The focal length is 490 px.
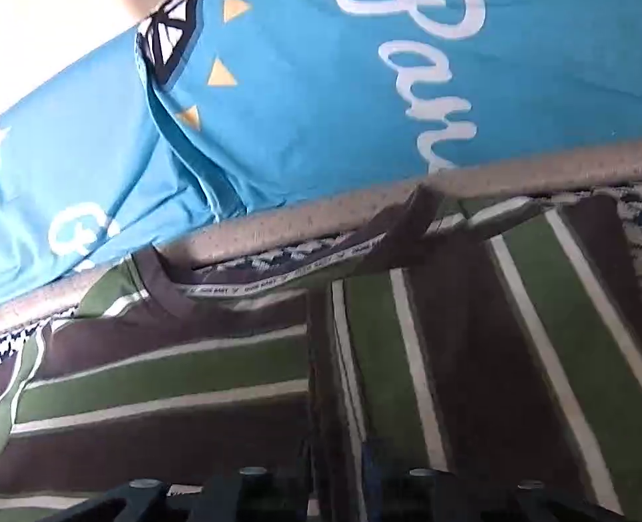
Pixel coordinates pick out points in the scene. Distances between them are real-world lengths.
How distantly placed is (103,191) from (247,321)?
0.19m

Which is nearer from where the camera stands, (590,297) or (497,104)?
(590,297)

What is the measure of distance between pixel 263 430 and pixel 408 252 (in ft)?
0.34

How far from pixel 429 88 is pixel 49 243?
321mm

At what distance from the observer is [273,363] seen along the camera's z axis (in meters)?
0.21

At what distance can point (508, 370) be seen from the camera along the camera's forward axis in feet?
0.54

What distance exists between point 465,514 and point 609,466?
3.21 inches

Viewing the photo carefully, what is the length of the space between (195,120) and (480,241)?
0.651ft

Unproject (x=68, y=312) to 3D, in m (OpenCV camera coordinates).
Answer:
(-0.196, 0.034, 0.351)

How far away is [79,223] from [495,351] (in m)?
0.33

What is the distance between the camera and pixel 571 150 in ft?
0.84

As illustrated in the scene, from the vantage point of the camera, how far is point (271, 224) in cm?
30.2

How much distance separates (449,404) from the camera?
164 mm

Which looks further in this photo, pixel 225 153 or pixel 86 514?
pixel 225 153

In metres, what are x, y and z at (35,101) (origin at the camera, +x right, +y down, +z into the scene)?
(-0.234, -0.140, 0.350)

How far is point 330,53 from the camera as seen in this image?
0.28 m

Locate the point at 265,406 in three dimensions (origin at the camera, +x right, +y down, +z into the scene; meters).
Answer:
(-0.023, 0.059, 0.196)

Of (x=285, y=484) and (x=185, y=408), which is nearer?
(x=285, y=484)

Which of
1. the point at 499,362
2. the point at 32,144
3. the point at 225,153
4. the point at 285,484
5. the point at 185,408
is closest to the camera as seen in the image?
the point at 285,484

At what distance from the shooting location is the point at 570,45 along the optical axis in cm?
24.0

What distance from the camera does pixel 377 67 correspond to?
0.28m

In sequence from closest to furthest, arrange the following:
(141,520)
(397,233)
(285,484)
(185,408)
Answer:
(141,520) → (285,484) → (185,408) → (397,233)

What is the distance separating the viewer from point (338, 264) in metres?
0.25
